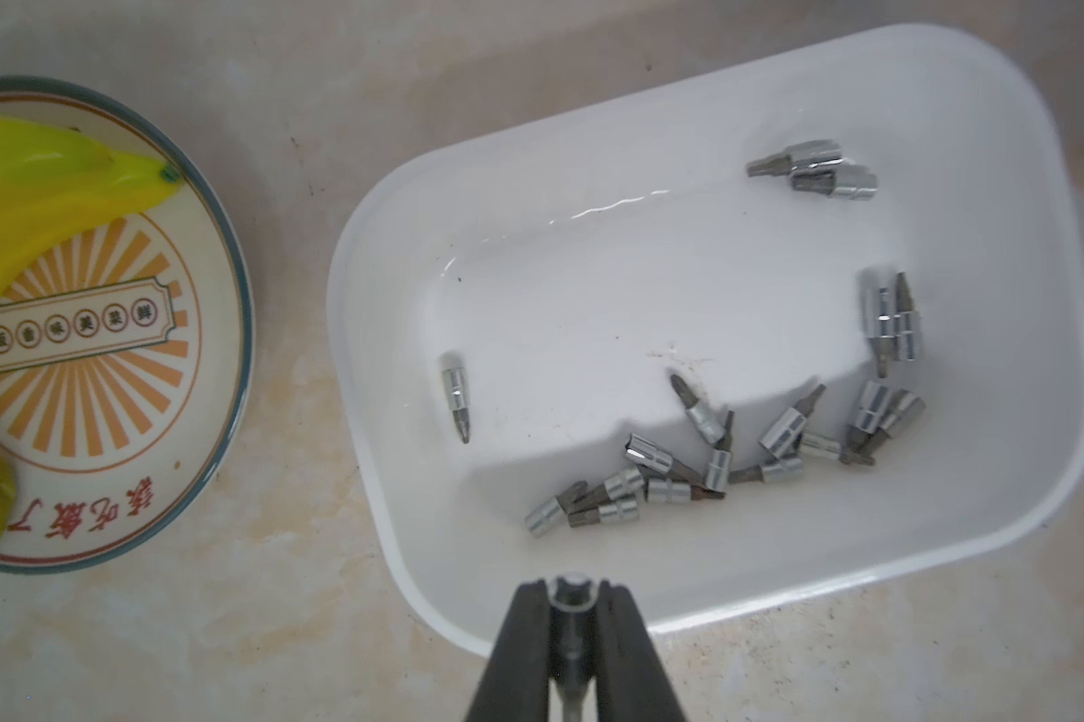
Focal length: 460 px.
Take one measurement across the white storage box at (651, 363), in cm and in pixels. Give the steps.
Physical size ~ 25.4 cm
Edge pixels: (353, 441), (1081, 251)
Size in the image = sqrt((1081 - 353)**2 + (441 - 251)**2) = 752 px
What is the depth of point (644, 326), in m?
0.211
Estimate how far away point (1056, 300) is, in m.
0.161
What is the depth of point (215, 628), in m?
0.220
